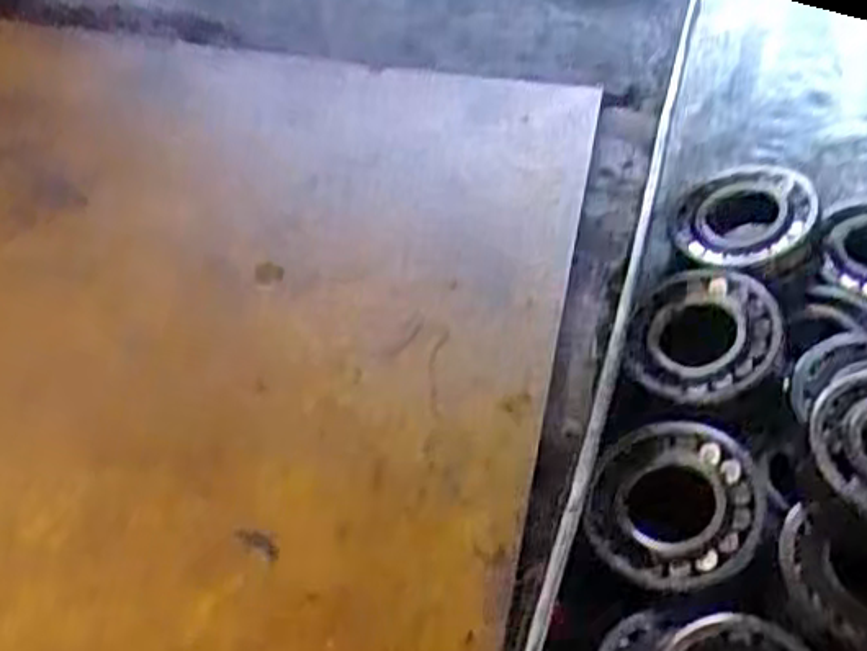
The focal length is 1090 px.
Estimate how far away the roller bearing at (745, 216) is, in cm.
91.5
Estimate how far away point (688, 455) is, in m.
0.697
